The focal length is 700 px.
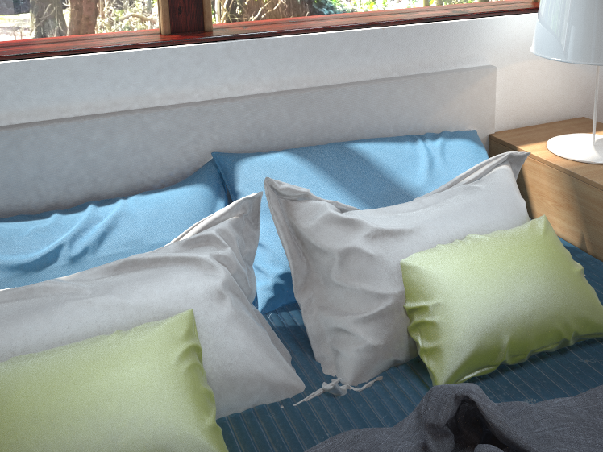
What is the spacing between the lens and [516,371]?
1563mm

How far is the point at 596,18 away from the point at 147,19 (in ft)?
4.12

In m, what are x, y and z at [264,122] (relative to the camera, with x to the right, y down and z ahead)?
(-0.11, -0.29, 2.01)

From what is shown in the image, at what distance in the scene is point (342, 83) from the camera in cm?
209

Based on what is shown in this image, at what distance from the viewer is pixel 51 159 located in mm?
1834

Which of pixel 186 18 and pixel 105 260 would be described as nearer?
pixel 105 260

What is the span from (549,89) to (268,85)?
41.5 inches

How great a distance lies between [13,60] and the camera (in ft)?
5.74

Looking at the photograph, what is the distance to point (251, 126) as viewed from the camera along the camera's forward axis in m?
2.00

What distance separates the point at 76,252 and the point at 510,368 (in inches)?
38.6

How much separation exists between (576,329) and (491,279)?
0.71 ft

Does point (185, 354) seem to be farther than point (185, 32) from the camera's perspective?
No

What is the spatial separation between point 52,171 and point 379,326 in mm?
918

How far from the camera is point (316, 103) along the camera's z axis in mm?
2047

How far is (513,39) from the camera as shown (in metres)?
2.27

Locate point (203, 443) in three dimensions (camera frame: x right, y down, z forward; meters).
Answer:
(-0.16, 0.35, 1.30)

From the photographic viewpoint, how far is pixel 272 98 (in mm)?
1989

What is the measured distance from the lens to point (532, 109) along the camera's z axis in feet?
7.91

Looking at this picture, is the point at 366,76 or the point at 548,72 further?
the point at 548,72

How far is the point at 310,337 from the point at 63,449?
0.57m

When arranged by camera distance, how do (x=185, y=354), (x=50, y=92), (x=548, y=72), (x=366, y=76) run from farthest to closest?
(x=548, y=72)
(x=366, y=76)
(x=50, y=92)
(x=185, y=354)

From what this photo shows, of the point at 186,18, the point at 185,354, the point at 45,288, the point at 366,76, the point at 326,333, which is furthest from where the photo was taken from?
the point at 366,76

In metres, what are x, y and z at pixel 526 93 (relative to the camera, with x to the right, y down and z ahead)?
(0.78, -0.45, 2.37)
